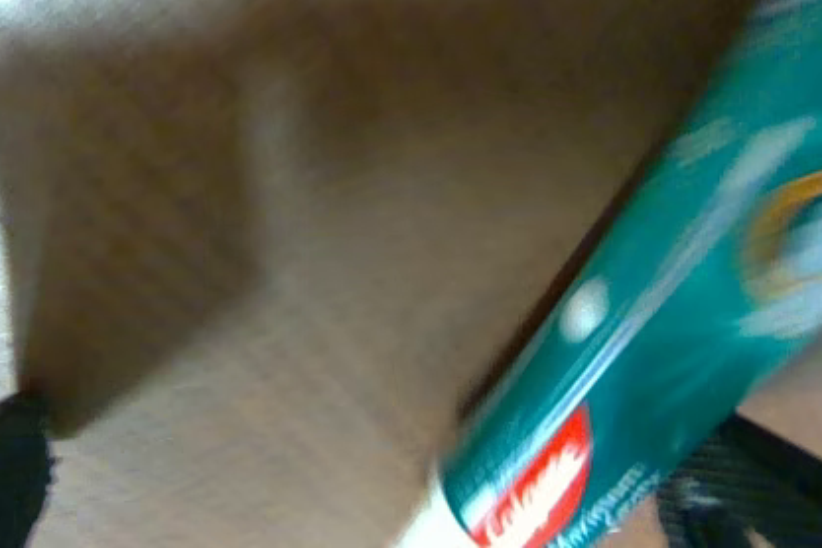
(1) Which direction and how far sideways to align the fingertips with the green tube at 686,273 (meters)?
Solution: Right by 0.042 m
